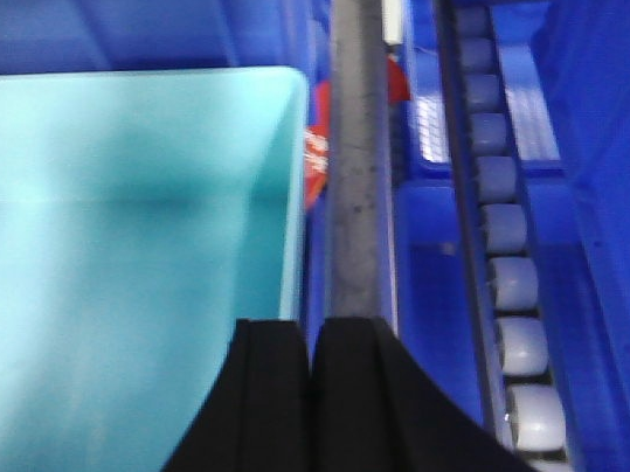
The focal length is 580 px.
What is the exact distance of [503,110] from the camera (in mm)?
399

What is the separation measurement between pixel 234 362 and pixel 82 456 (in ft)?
0.804

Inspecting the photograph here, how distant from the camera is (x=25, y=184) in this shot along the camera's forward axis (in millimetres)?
340

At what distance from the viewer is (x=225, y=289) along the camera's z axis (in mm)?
327

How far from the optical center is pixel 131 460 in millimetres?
303

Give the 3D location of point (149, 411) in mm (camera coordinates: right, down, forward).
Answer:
(-86, 91, 308)

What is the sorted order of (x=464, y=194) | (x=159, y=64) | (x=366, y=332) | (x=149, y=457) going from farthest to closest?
(x=464, y=194) → (x=149, y=457) → (x=159, y=64) → (x=366, y=332)

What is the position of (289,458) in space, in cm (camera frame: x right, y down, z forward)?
(-0.3, 3.0, 8.0)

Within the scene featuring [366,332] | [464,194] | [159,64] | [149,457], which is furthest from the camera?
[464,194]

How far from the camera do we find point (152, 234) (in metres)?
0.336

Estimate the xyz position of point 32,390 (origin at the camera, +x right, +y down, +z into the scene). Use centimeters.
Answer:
(-15.0, 8.2, 31.4)

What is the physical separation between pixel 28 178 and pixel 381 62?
0.250 metres

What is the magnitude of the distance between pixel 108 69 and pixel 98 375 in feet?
0.524

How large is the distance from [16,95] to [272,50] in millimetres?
128

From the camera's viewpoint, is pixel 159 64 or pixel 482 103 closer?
pixel 159 64

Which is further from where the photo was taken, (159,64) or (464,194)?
(464,194)

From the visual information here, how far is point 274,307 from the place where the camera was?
33.6cm

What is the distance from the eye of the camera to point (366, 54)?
42.2 cm

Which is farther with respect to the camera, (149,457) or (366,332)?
(149,457)

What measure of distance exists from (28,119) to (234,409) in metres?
0.259

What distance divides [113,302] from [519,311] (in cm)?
22.5

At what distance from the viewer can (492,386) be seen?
1.008 feet

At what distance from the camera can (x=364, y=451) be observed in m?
0.083
